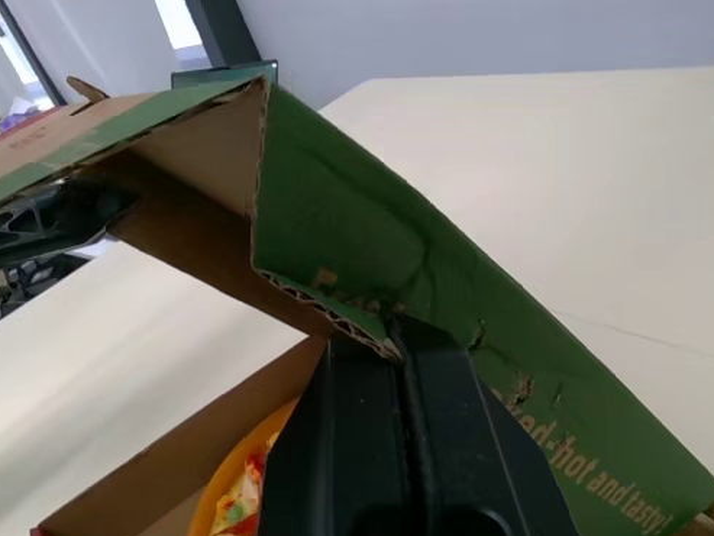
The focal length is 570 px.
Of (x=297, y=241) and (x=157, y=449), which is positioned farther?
(x=157, y=449)

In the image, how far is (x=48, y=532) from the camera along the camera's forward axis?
288mm

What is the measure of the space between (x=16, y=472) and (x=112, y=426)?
7.9 centimetres

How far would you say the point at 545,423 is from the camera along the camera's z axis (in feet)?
0.397

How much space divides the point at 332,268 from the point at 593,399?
0.246 feet

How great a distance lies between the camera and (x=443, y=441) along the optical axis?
62 mm

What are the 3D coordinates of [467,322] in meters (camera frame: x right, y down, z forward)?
(0.020, 0.010, 0.103)

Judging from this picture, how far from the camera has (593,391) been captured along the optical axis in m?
0.125

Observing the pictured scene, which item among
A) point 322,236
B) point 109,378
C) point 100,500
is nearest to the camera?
point 322,236

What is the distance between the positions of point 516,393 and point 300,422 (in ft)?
0.203

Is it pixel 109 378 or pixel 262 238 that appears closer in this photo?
pixel 262 238

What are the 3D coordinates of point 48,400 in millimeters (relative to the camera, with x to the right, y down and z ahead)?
(-265, 114, 472)

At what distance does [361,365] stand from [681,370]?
0.929 feet

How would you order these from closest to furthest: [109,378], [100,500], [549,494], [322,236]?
1. [549,494]
2. [322,236]
3. [100,500]
4. [109,378]

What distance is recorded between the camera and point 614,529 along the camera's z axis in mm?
170

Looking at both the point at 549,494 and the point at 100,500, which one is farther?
the point at 100,500

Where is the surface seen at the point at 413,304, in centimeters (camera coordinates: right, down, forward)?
(0.9, 0.6, 9.6)

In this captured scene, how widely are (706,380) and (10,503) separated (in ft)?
1.446

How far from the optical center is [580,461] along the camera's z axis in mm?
132

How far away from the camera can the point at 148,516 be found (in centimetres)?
31.4

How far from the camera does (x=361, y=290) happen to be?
89 millimetres

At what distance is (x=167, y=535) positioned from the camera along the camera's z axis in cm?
30.8
